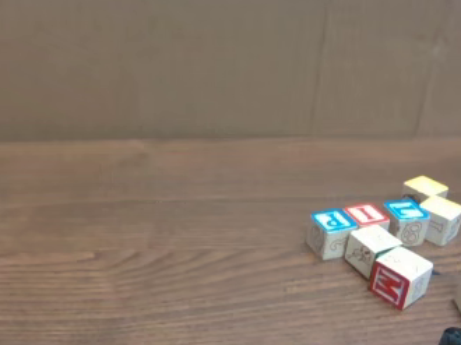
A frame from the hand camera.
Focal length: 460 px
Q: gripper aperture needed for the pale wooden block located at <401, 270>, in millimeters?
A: 40 mm.
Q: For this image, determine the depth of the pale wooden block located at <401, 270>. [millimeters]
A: 331 mm.
